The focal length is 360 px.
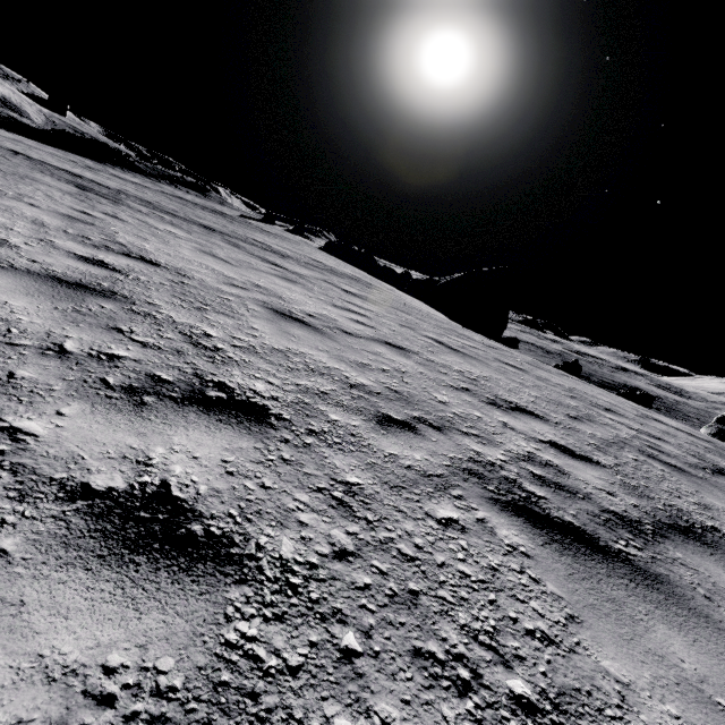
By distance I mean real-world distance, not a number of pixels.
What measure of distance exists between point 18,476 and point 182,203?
90.5ft

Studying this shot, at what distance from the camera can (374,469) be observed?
2.24m

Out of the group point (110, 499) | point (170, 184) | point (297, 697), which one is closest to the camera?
point (297, 697)

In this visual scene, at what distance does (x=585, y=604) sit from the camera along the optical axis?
179 centimetres

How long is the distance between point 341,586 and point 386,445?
4.17 feet

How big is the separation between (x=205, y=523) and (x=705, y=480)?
6481mm

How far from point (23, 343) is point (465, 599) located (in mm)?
2716

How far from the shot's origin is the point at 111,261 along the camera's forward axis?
14.9 ft

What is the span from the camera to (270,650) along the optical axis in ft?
3.55

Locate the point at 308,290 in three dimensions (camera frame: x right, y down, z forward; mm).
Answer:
(-1255, -1677, 8453)

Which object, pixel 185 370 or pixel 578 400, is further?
pixel 578 400

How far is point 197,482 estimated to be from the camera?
1605mm

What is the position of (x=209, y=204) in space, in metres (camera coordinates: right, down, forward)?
(-14.07, -14.48, 33.22)

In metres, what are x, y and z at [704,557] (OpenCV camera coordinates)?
(2.61, 1.49, 2.77)

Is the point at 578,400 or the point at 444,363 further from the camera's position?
the point at 578,400

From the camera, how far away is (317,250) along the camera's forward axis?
95.7 feet

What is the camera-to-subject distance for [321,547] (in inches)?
59.7

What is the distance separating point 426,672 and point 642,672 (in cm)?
106

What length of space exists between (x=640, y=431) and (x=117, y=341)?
8244 mm

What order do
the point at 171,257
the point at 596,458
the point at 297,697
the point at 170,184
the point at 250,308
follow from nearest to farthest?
1. the point at 297,697
2. the point at 596,458
3. the point at 250,308
4. the point at 171,257
5. the point at 170,184

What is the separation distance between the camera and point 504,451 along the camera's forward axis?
11.0ft

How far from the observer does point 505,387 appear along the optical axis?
6.07 metres

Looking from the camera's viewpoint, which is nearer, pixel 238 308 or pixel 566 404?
pixel 238 308
